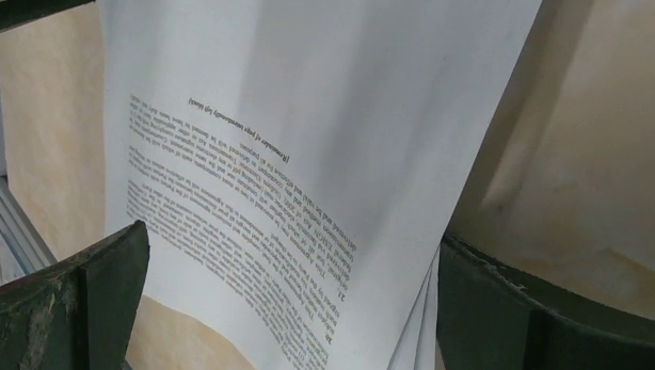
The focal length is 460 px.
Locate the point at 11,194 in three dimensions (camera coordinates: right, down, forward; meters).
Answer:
(-0.355, 0.011, 0.491)

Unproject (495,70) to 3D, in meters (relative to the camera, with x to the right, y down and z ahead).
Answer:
(0.045, -0.031, 0.125)

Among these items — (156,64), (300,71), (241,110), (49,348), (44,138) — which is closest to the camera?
(49,348)

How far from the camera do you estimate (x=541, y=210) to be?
12.9cm

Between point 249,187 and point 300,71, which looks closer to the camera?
point 300,71

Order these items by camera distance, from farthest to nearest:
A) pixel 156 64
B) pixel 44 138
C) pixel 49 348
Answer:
1. pixel 44 138
2. pixel 156 64
3. pixel 49 348

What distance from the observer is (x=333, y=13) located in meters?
0.152

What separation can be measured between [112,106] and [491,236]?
225mm

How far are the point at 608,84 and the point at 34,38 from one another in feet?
1.178

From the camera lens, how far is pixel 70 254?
0.390m

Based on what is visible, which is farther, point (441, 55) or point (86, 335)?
point (441, 55)

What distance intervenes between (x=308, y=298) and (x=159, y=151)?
0.382 feet

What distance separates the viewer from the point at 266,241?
0.683ft

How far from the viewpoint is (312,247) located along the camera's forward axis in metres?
0.189

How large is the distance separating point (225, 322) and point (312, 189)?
0.364 feet

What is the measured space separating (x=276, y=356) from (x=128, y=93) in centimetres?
16.2

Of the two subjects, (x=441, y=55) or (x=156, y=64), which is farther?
(x=156, y=64)

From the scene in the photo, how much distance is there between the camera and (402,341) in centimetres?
16.3

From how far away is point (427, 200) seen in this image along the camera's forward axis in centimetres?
14.7

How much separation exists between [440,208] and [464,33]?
0.169 ft

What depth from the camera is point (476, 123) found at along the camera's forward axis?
0.132m

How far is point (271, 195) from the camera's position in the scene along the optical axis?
197mm

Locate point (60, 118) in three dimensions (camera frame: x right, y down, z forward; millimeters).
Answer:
(-197, -49, 324)
